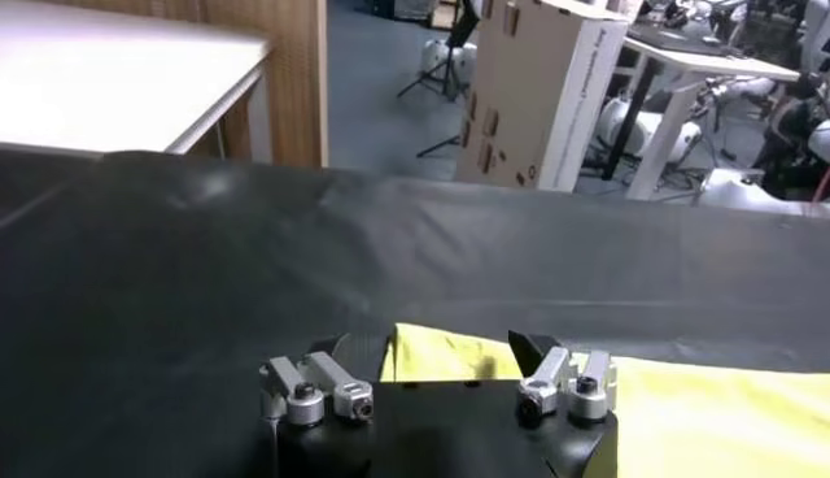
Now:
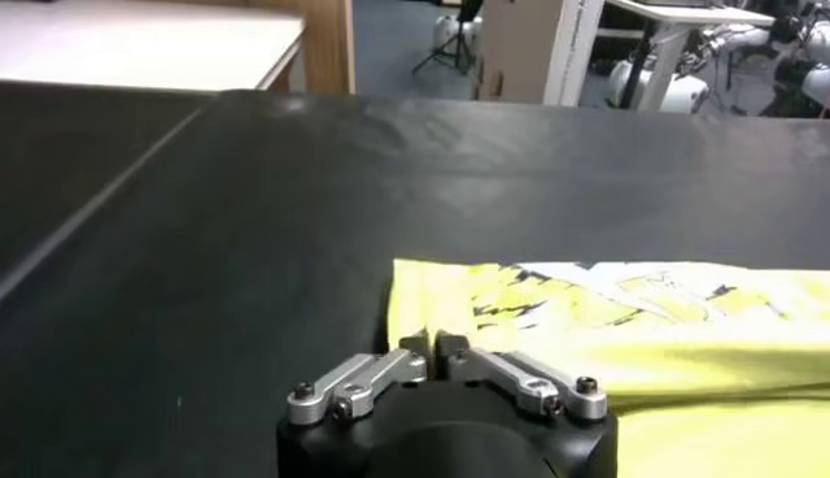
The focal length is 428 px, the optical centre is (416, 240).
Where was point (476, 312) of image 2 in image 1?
out of view
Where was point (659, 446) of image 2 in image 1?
out of view
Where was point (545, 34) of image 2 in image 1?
[553, 75]
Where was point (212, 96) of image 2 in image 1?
[92, 161]
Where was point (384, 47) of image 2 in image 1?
[369, 67]
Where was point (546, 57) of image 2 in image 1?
[553, 102]
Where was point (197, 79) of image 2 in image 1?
[88, 125]
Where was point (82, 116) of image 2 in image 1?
out of view
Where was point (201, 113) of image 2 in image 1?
[53, 197]
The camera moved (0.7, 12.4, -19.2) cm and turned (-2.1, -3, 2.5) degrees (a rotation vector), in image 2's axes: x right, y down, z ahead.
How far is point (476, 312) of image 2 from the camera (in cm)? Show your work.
Same point in image 1: out of view, so can't triangulate
Depth by eye ≈ 28.5 cm
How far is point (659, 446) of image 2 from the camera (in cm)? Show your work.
Same point in image 1: out of view, so can't triangulate
Depth by eye ≈ 24.6 cm
